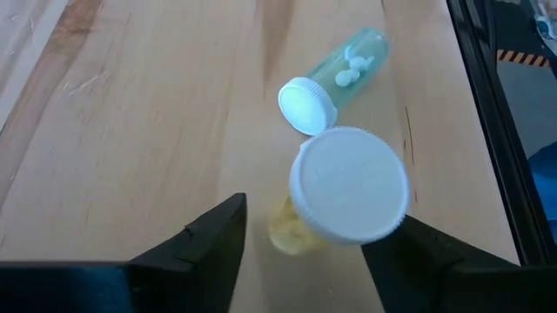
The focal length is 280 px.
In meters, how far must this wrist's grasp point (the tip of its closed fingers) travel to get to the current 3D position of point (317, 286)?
0.032

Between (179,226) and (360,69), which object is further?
(360,69)

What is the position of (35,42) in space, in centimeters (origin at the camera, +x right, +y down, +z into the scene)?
(-11.7, -5.6, 13.3)

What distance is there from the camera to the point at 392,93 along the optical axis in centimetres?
16.3

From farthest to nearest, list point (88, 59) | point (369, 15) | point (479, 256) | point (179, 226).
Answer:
point (369, 15), point (88, 59), point (179, 226), point (479, 256)

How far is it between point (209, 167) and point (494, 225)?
0.143 m

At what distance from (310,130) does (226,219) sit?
68 mm

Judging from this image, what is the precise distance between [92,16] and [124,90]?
0.167 ft

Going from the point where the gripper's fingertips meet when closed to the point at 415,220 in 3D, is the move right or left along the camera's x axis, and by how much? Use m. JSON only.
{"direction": "right", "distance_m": 0.029}

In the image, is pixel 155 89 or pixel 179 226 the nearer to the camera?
pixel 179 226

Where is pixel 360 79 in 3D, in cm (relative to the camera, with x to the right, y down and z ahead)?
(4.0, -3.9, 14.0)

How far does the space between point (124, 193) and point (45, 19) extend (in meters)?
0.105

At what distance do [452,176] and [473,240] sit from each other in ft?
0.108

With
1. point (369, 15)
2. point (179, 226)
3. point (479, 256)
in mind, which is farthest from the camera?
point (369, 15)

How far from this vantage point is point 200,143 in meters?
0.128

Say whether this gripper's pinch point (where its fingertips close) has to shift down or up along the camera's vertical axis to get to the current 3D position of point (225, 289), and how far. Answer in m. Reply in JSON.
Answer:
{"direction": "down", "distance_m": 0.018}

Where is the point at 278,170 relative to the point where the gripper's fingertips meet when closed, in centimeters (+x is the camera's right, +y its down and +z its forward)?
(-1.1, -1.4, 2.0)

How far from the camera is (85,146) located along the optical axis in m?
0.117

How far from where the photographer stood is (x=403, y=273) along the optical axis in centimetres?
7.4

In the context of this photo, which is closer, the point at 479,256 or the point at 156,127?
the point at 479,256

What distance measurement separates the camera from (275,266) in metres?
0.112

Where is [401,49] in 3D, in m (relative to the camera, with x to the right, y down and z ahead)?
(0.078, -0.071, 0.180)

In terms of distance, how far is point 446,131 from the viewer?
0.521 ft

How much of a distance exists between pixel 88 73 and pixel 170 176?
66mm

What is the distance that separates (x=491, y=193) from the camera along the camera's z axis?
0.484 feet

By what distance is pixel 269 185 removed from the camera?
0.413 ft

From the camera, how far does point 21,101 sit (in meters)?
0.120
